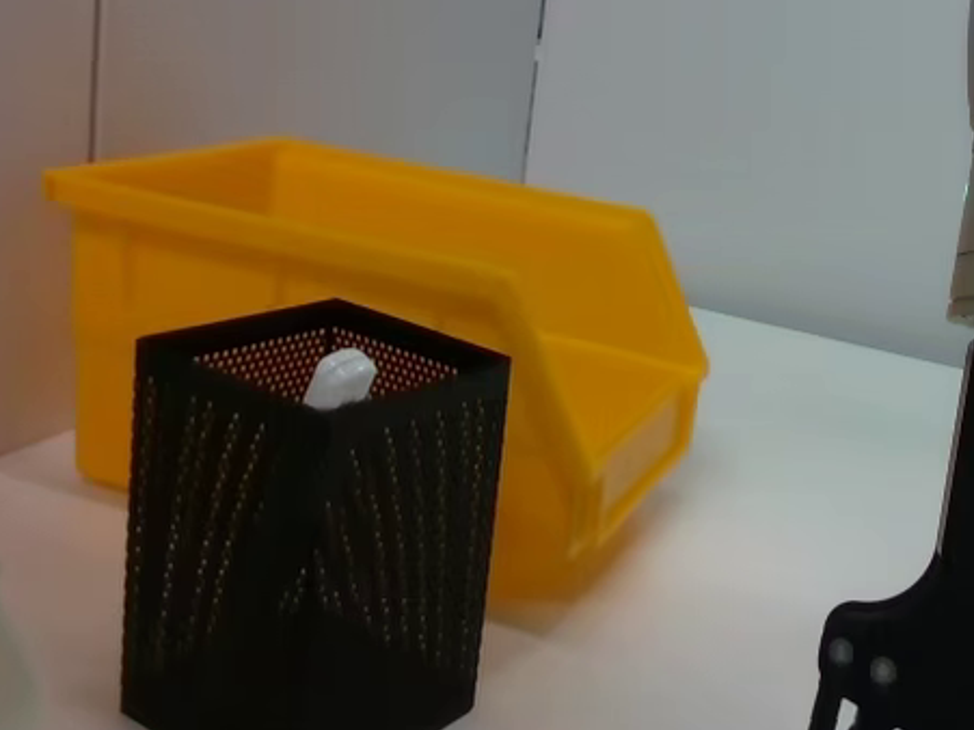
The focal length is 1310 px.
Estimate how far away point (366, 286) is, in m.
0.44
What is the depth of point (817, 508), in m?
0.58
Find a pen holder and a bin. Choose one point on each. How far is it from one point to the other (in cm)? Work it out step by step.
Pen holder: at (307, 586), depth: about 32.3 cm
Bin: at (197, 236), depth: about 45.5 cm
Difference across the image: about 11.3 cm
Depth difference = 45.5 - 32.3 = 13.2 cm
Distance = sqrt(difference across the image^2 + depth difference^2) = sqrt(11.3^2 + 13.2^2) = 17.4 cm
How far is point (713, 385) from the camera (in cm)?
71.9
